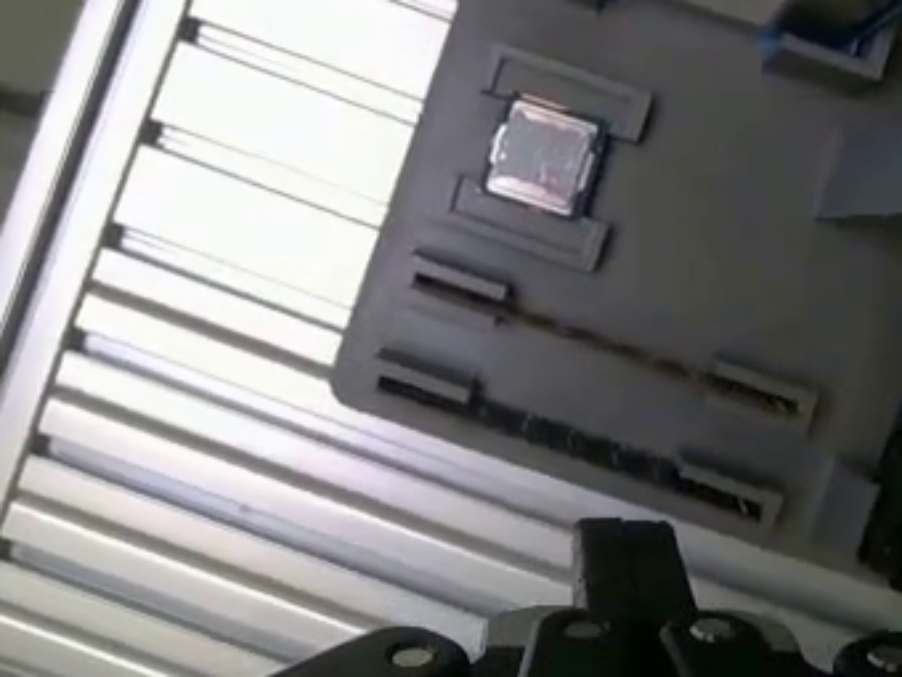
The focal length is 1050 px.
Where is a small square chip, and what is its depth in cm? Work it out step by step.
Pixel: (545, 150)
Edge pixels: (495, 141), (593, 174)
Span in pixels = √((593 - 495)² + (174 - 141)²) = 103 px
Physical span ≈ 3.5 cm
Distance from the camera = focal length · physical span / span in pixels = 1050 · 3.5 / 103 = 35.7 cm
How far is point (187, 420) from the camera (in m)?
0.374
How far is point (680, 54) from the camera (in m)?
0.368
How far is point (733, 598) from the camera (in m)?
0.373
